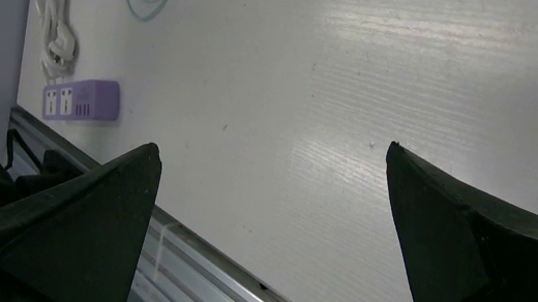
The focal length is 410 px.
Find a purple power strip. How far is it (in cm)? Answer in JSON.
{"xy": [85, 99], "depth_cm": 48.6}
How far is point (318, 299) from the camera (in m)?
0.296
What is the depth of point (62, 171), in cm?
56.0
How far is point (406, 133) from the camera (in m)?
0.259
